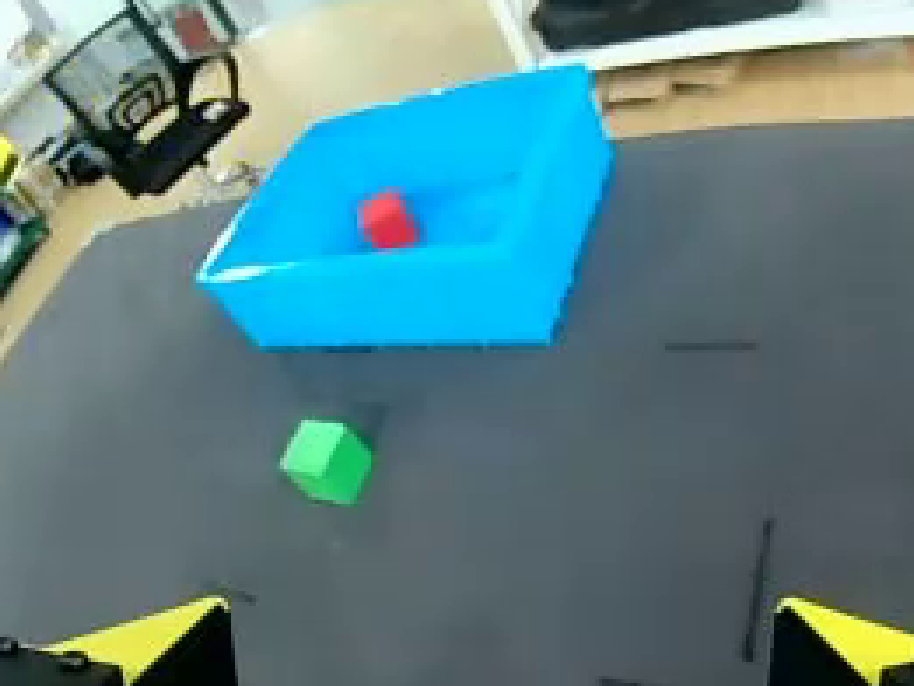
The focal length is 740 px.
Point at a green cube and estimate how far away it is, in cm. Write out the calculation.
Position in the image: (323, 463)
Edges: (289, 441), (368, 480)
Span in the image = sqrt((368 - 289)**2 + (480 - 441)**2) = 88 px
Actual span ~ 4.6 cm
Depth = focal length * actual span / span in the image = 740 * 4.6 / 88 = 38.7 cm
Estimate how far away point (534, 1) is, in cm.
188.8
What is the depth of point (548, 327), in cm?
37.9
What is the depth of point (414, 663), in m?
0.292
